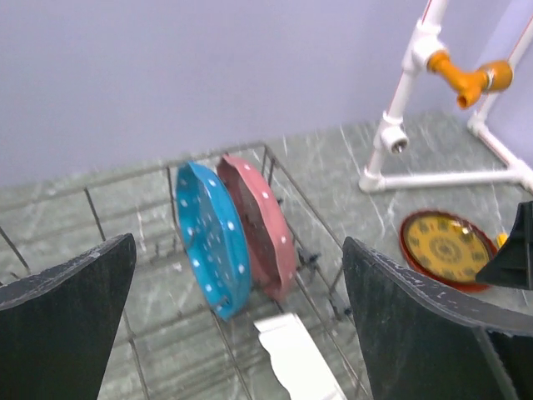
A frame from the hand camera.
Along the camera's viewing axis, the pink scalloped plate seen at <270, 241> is 38.1cm out.
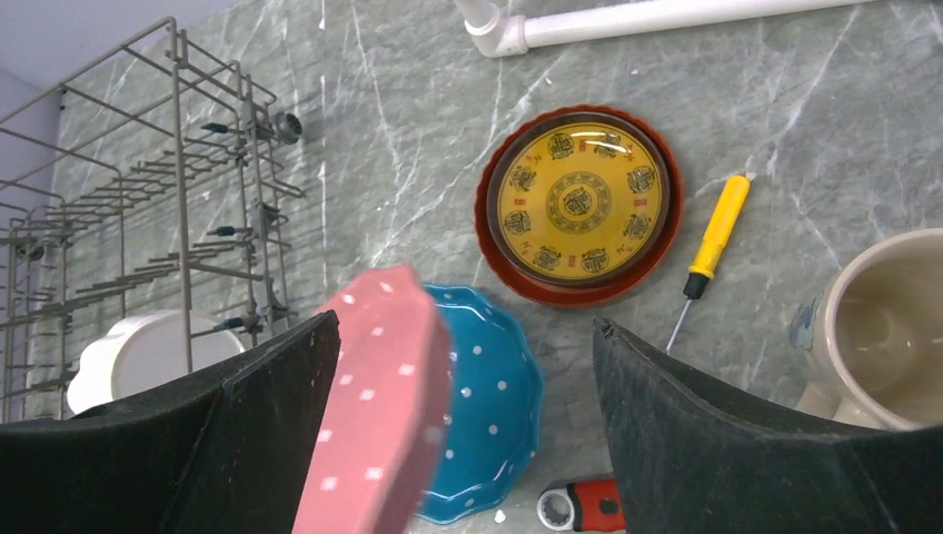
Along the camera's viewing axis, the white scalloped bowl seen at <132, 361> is 38.3cm out.
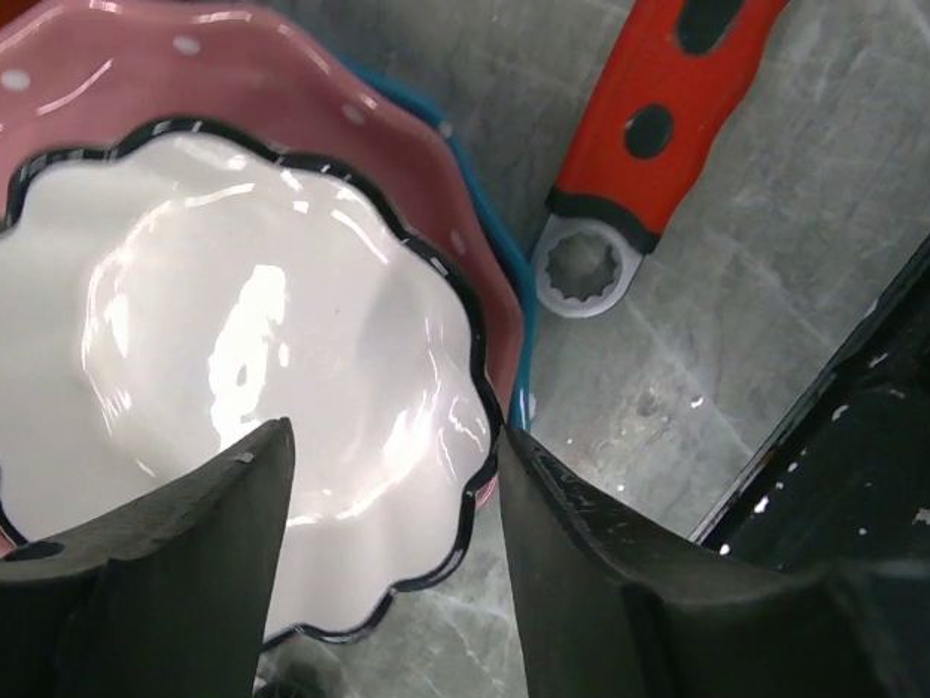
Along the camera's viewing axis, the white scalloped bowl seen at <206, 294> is 17.3cm out.
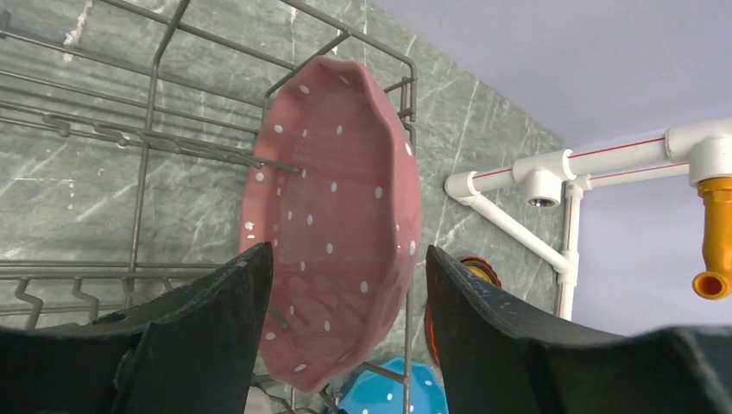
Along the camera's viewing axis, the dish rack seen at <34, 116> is 26.2cm out.
